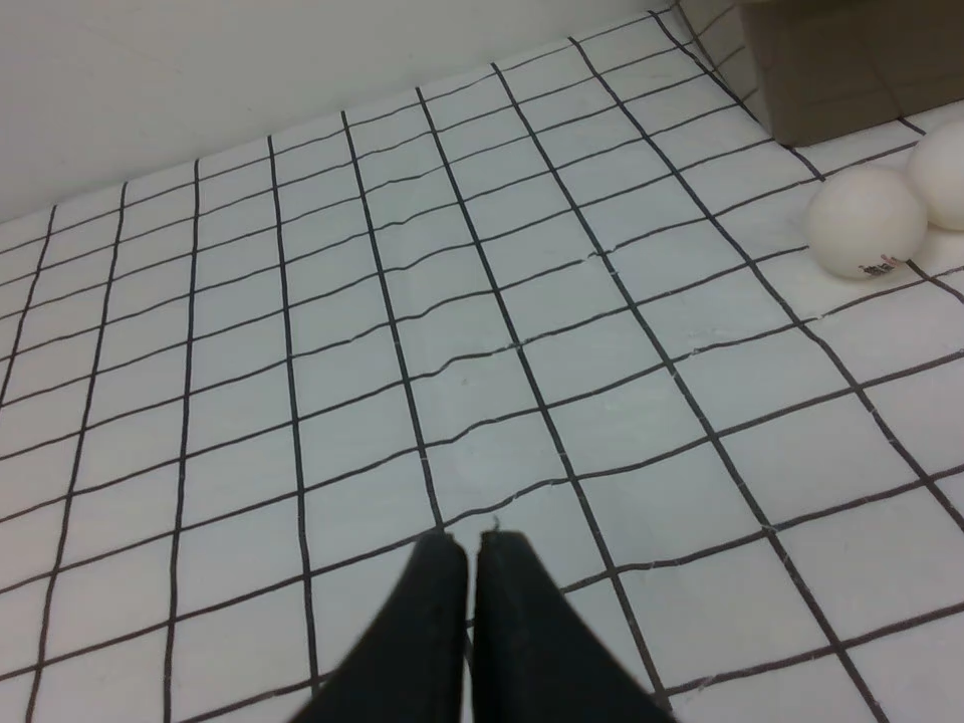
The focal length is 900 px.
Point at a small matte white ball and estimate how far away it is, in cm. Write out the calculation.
Location: (864, 217)
Edge pixels: (830, 178), (895, 267)
Span in the image = √((895 - 830)² + (267 - 178)²) = 110 px
Real span ≈ 4.1 cm
Depth = focal length × real span / span in the image = 900 × 4.1 / 110 = 33.5 cm
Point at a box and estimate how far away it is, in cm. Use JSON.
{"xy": [832, 66], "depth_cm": 37.3}
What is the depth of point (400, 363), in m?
0.376
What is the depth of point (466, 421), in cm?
34.1
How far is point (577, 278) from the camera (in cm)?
38.6
